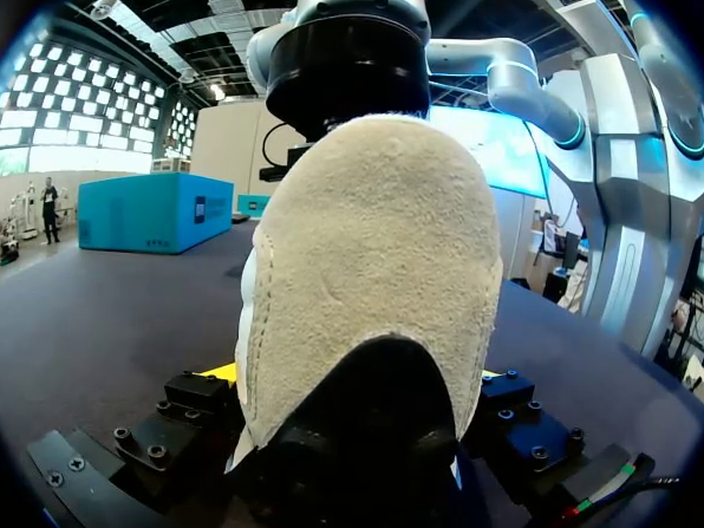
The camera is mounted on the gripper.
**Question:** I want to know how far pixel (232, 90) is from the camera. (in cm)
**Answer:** The depth is 393.0 cm.

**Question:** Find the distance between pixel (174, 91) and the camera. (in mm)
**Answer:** It's roughly 3507 mm from the lens.

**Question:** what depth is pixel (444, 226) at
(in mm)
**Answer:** Roughly 53 mm.

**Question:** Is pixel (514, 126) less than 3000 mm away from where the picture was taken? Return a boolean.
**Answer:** True

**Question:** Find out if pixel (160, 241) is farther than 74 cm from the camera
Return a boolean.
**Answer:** False

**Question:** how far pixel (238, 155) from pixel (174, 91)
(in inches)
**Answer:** They're about 165.8 in apart.

